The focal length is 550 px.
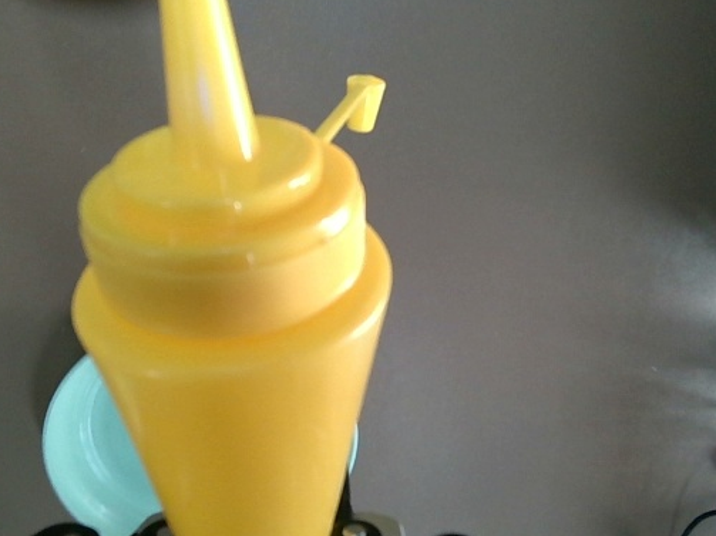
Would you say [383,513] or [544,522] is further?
[544,522]

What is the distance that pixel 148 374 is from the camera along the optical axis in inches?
2.85

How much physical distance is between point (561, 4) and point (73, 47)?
0.265m

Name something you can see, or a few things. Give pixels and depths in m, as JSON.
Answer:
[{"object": "yellow squeeze bottle", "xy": [231, 358], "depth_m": 0.073}]

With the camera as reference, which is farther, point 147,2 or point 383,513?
point 383,513

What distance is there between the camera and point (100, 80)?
0.283 m

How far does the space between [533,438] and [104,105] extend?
0.378 m

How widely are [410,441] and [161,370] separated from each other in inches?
14.27

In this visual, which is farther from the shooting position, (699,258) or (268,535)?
(699,258)

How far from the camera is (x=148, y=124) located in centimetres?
29.6

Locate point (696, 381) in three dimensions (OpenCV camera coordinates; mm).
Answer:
(267, 91, 445)

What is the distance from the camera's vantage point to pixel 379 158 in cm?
32.9

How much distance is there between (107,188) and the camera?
75mm

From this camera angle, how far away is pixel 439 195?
0.345 metres

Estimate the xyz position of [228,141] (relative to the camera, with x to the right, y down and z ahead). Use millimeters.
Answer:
(-18, -17, 74)

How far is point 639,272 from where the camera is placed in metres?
0.396

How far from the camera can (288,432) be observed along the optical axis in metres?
0.083

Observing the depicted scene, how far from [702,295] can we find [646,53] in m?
0.184
